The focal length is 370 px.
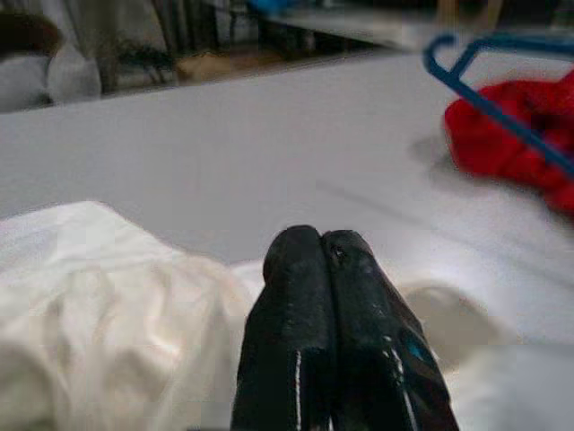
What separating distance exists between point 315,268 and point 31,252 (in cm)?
27.2

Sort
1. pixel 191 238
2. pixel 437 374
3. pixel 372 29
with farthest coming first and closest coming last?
pixel 372 29 → pixel 191 238 → pixel 437 374

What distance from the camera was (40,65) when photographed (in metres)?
1.116

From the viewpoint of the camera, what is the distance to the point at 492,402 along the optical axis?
6.77 inches

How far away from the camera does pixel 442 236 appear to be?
276mm

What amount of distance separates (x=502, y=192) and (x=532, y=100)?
0.099m

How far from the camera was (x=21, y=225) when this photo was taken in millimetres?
288

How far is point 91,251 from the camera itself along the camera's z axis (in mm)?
261

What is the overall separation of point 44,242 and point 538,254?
0.367m

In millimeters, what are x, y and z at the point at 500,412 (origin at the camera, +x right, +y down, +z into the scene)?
(99, 92, 169)

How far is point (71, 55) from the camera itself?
1.092 m

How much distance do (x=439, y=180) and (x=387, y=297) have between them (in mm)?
300

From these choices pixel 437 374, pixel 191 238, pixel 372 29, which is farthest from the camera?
pixel 372 29

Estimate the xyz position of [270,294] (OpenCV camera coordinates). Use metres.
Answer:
(-0.004, 0.015, 0.069)

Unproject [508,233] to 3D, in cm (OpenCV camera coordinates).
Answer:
(17.0, 1.3, 27.9)

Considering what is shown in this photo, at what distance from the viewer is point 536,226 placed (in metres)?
0.284

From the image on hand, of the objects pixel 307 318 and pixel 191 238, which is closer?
pixel 307 318

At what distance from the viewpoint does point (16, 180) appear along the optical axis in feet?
1.131

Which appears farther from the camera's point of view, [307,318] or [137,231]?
[137,231]

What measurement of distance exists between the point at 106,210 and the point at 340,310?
0.287 metres

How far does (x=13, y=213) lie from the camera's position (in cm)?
30.3

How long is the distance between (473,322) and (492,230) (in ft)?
0.444

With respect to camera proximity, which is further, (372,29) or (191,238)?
(372,29)
